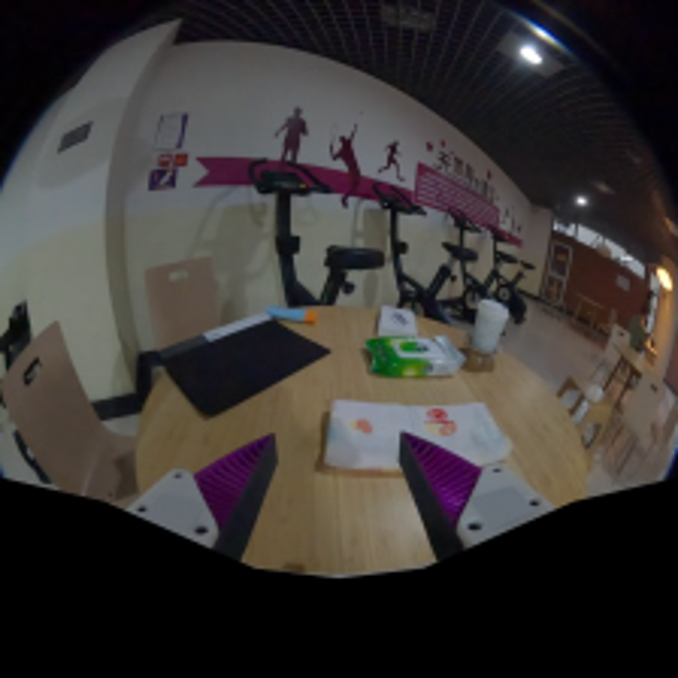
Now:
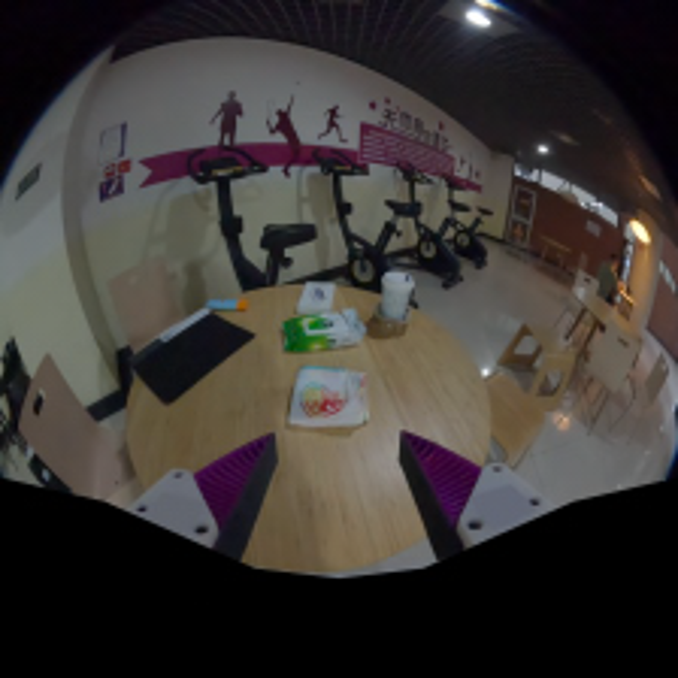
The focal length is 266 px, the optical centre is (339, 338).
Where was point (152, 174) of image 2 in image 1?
[209, 175]
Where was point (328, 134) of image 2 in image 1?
[387, 170]
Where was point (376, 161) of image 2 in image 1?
[430, 205]
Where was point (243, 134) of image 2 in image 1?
[305, 155]
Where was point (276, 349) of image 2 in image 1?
[360, 370]
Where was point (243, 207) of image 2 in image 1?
[300, 229]
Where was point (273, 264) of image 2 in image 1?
[333, 289]
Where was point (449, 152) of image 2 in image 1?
[495, 203]
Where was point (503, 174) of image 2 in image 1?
[543, 228]
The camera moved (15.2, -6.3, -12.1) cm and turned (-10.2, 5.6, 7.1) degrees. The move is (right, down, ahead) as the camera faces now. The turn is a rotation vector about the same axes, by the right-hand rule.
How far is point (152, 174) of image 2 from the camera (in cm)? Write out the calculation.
Match in image 1: (209, 175)
Lens distortion: too large to triangulate
Depth ~ 121.4 cm
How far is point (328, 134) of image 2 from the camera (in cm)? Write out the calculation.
Match in image 1: (387, 170)
Lens distortion: too large to triangulate
Depth ~ 203.4 cm
